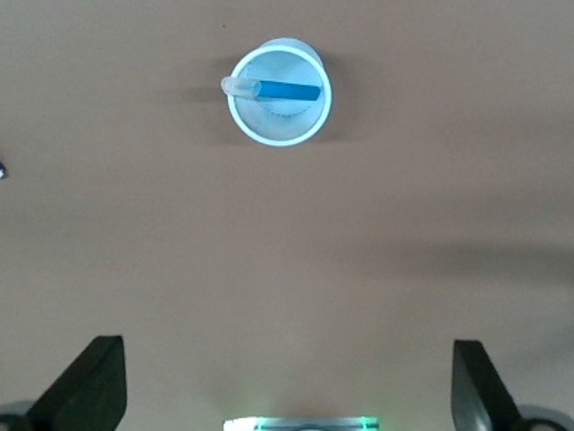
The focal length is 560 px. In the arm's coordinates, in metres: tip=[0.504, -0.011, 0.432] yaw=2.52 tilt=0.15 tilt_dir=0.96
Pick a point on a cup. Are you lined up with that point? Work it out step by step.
Cup: at (274, 123)
Spot straight below the gripper: (314, 109)
Error right in the image: about -0.039 m
Error up in the image: about -0.017 m
Image right, in the arm's axes = (cos(yaw), sin(yaw)) = (cos(2.52), sin(2.52)) = (-0.813, 0.582)
Image up, in the arm's axes = (-sin(yaw), cos(yaw)) = (-0.582, -0.813)
Move = error right * image right + error up * image up = -0.039 * (-0.813, 0.582) + (-0.017) * (-0.582, -0.813) = (0.042, -0.009) m
Target = tip + move = (0.504, -0.011) + (0.042, -0.009) = (0.546, -0.020) m
Length of the move = sqrt(0.042^2 + (-0.009)^2) = 0.043 m
Lined up (within 0.02 m)? 0.043 >= 0.02, so no
